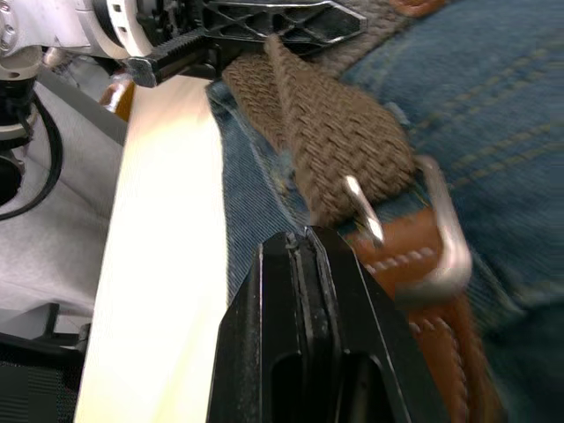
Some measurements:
### The spot at pixel x=562, y=78 and the buckle at x=451, y=233: distance? Give it in centimetres.
approx. 5.9 cm

### The spot at pixel x=164, y=66 and the prong at x=363, y=209: distance? Give it in centimetres.
approx. 11.6 cm

### The spot at pixel x=321, y=206 and the spot at pixel x=462, y=78: distance? Give it in centimetres.
approx. 6.6 cm

### The spot at pixel x=350, y=200 and the spot at pixel x=357, y=108: distance? Give it in centimetres.
approx. 3.7 cm

### Is it more than 18 cm from the camera to the buckle at x=451, y=233?
no

### Distance of the spot at pixel x=357, y=108 from the lens? Give it in centimetres.
approx. 11.6 cm

